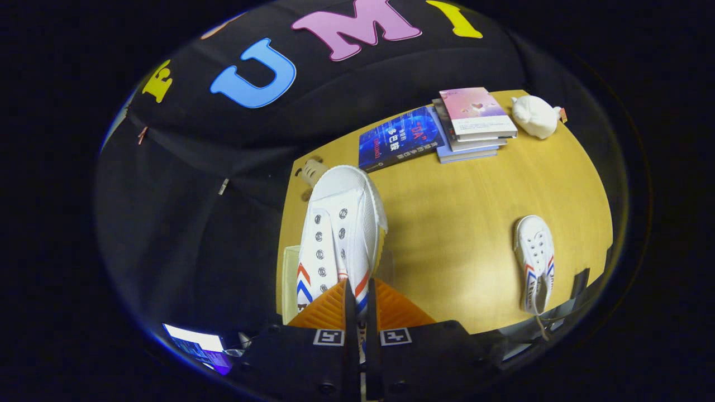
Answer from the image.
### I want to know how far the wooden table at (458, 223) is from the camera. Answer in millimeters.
The depth is 367 millimeters.

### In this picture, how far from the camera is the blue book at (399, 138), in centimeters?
Roughly 47.9 centimeters.

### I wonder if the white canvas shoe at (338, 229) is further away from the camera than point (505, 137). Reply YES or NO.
NO

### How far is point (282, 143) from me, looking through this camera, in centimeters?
It's 79.7 centimeters away.

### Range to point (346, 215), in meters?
Looks like 0.148 meters.

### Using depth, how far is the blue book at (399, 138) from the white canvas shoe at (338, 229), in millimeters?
~430 millimeters

